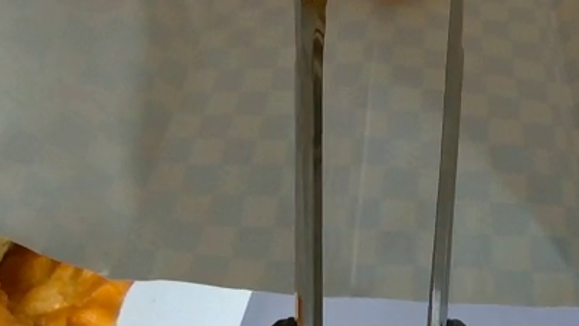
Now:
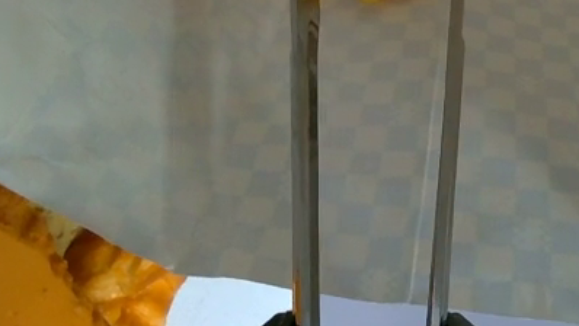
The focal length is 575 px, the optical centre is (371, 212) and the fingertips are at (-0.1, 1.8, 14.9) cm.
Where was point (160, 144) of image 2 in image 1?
[88, 146]
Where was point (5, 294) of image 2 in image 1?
out of view
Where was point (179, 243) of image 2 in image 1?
[112, 247]
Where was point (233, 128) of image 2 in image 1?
[166, 125]
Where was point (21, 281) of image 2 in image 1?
out of view
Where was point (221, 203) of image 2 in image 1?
[155, 203]
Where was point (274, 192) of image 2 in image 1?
[210, 189]
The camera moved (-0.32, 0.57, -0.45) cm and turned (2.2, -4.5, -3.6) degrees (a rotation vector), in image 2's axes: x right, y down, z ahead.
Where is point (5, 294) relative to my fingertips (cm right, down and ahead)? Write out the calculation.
Same point in image 1: out of view, so can't triangulate
Depth by eye: about 21.6 cm
Right of the camera: about -14.0 cm
Down from the camera: about 3.1 cm
From the fingertips = (right, down, depth) - fingertips = (-14.0, 3.1, 21.6) - (-0.1, 1.8, 14.9) = (-13.9, 1.3, 6.7) cm
Between the fingers? no
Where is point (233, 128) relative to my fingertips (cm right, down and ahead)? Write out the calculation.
Same point in image 1: (166, 125)
Lens distortion: small
With the camera's turn undone = (166, 125) rotated by (-2.2, 4.5, 3.6) degrees = (221, 138)
Parallax in x = 221 - 233 = -12 px
Pixels from centre = 221 - 371 = -150 px
Depth = (focal length * move right - pixels from centre * move ahead) / parallax = (575 * (-0.32) - (-150) * (-0.45)) / (-12) = (-184 - 67.5) / (-12) = -251.5 / (-12) = 21.0 cm
Right of the camera = (x - centre x) * depth / focal length = (233 - 371) * 21.0 / 575 = -5.0 cm
Down from the camera = (y - centre y) * depth / focal length = (128 - 212) * 21.0 / 575 = -3.1 cm
From the fingertips = (right, down, depth) - fingertips = (-5.0, -3.1, 21.0) - (-0.1, 1.8, 14.9) = (-4.9, -4.9, 6.1) cm
Between the fingers? no
